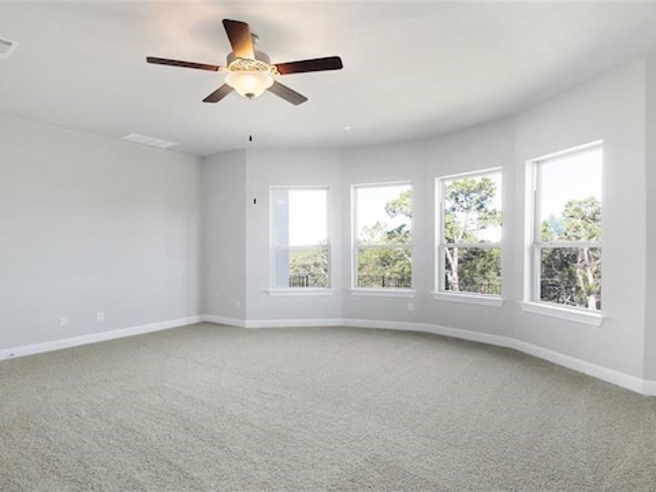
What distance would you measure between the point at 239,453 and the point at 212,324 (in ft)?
14.0

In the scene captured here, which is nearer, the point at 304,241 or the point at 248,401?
the point at 248,401

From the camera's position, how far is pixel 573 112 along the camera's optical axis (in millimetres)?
4163

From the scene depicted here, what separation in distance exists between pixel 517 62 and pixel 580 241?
192 centimetres

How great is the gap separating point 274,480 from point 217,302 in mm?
4741

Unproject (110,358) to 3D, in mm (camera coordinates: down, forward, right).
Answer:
(1232, 4562, -2385)

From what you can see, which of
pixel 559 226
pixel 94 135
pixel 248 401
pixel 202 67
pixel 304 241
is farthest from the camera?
pixel 304 241

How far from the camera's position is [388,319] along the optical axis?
6.20 m

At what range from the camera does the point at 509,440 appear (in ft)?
8.76

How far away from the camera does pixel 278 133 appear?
18.2 feet

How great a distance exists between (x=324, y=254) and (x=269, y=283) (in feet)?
3.11

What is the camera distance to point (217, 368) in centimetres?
421

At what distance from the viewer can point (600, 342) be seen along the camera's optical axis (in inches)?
154

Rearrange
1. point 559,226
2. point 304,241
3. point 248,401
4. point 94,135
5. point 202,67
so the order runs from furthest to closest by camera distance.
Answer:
point 304,241 → point 94,135 → point 559,226 → point 248,401 → point 202,67

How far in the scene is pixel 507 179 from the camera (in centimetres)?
506

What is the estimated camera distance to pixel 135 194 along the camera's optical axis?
592 cm

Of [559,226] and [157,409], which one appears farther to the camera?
[559,226]

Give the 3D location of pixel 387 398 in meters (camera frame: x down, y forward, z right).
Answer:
(1.23, 3.41, 0.48)

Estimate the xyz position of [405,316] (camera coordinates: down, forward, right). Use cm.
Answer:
(101, 611, 111)

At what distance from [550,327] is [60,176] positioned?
587cm

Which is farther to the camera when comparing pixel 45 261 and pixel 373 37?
pixel 45 261

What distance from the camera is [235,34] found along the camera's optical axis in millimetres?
2478

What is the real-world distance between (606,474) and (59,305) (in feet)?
18.1
